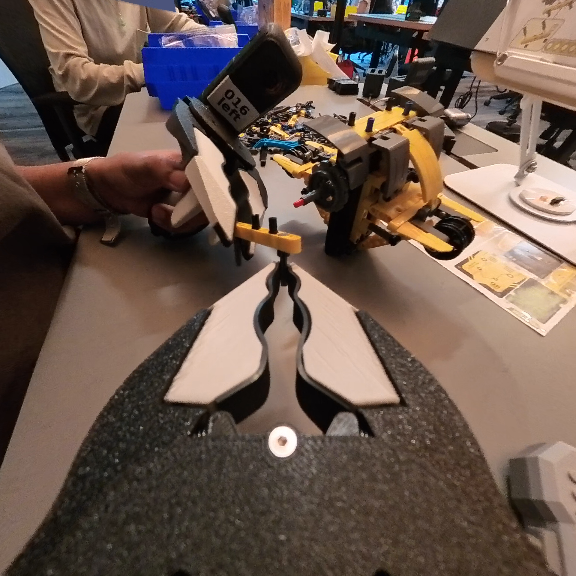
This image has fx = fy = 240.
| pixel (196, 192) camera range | 16 cm |
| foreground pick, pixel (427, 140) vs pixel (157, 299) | pixel (427, 140) |
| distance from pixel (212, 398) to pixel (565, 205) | 48 cm |
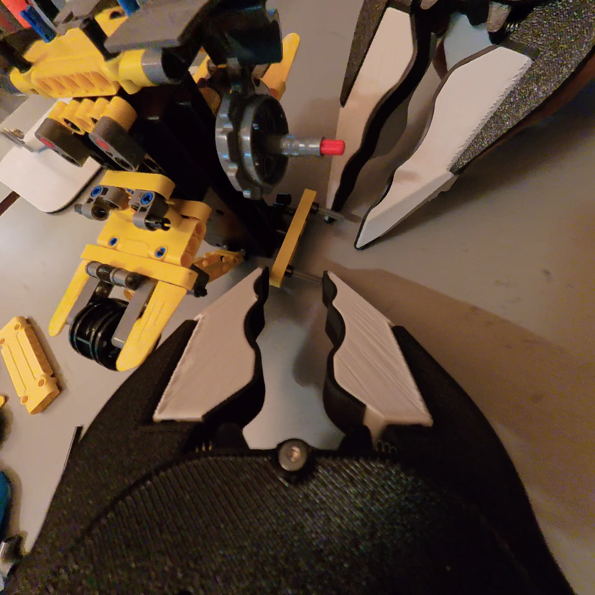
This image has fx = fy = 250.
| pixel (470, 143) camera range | 11 cm |
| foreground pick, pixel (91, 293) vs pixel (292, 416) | pixel (91, 293) |
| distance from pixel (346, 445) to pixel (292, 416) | 10 cm |
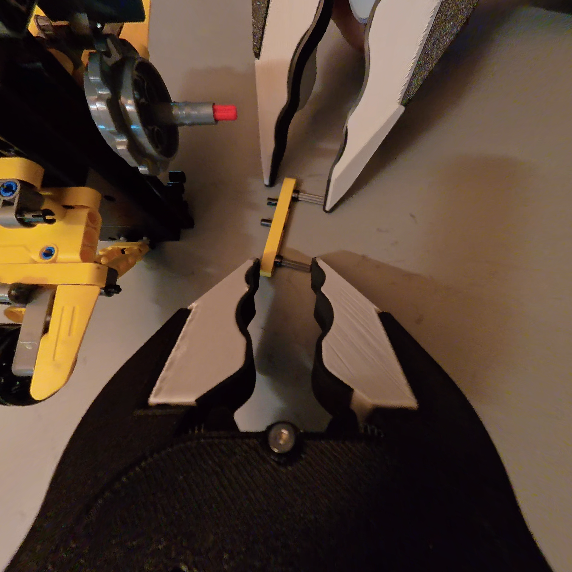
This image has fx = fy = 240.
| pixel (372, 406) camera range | 6 cm |
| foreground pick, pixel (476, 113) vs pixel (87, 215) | pixel (87, 215) |
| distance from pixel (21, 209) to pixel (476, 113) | 26 cm |
